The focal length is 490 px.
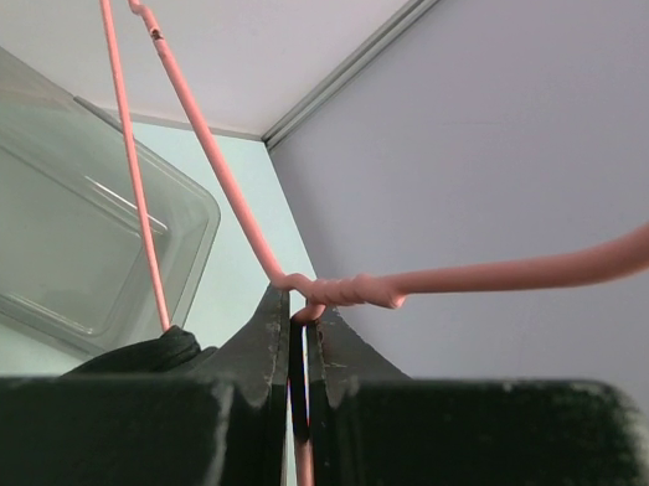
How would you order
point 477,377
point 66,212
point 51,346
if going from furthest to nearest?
1. point 477,377
2. point 66,212
3. point 51,346

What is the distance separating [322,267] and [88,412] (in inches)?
39.17

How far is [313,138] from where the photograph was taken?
40.41 inches

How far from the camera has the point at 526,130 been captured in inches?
30.22

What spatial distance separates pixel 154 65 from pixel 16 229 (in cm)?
33.2

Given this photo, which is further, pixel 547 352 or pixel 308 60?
pixel 308 60

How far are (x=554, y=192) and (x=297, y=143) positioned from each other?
20.95 inches

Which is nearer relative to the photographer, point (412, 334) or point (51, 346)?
point (51, 346)

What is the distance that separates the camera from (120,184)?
2.377ft

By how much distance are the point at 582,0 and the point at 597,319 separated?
467 millimetres

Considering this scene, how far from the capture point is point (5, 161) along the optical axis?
0.622 metres

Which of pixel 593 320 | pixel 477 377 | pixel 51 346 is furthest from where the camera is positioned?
pixel 477 377

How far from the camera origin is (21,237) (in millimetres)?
593

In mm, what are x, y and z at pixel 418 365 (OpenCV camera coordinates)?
(172, 224, 901)

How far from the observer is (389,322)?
3.073ft

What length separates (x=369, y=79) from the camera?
939 millimetres

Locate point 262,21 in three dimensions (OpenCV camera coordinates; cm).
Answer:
(-9.9, -35.2, 75.8)

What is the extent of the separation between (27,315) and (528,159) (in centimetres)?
73.4

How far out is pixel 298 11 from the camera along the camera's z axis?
770mm

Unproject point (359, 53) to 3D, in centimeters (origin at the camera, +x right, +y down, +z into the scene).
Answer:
(6.6, -36.4, 92.7)

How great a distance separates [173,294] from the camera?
2.118 ft

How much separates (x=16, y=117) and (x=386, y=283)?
722 mm

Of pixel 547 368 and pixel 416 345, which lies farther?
pixel 416 345
